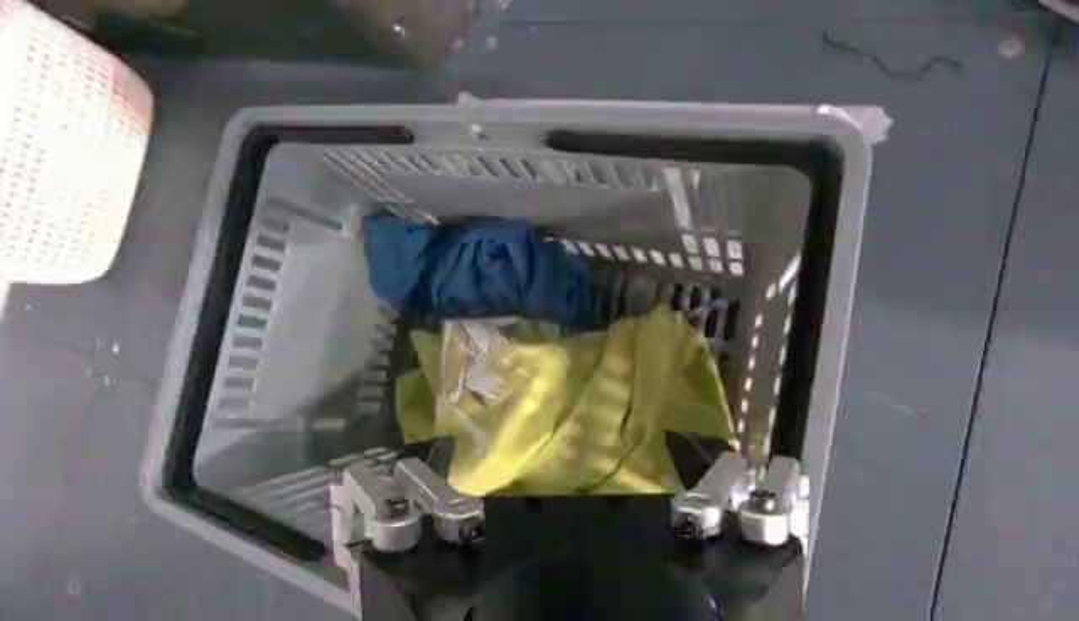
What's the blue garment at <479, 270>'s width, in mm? about 87 millimeters
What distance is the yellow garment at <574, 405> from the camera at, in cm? about 44.4 centimeters
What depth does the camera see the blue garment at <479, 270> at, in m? about 0.474 meters
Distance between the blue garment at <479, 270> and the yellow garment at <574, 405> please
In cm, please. about 13.8 centimeters
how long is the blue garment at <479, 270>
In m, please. about 0.210 meters
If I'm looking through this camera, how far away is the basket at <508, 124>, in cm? about 32.6 centimeters
